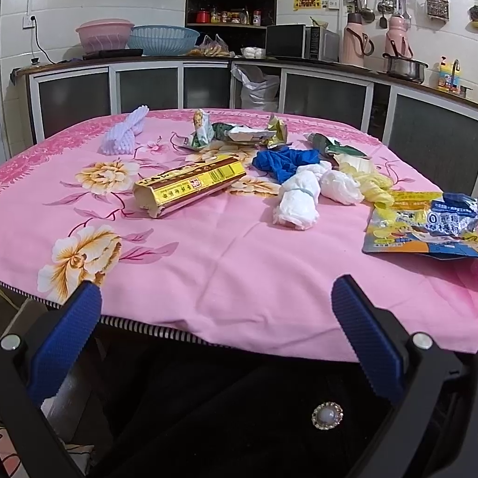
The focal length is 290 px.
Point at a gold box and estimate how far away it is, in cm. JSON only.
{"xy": [191, 185], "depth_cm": 29.9}
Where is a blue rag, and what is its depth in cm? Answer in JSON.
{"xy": [284, 161], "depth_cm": 42.0}
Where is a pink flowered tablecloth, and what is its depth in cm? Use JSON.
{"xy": [216, 257], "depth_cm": 23.0}
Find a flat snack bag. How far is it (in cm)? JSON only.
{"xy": [426, 227], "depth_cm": 28.4}
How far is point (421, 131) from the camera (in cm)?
114.3
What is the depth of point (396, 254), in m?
0.237
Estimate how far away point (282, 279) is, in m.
0.211
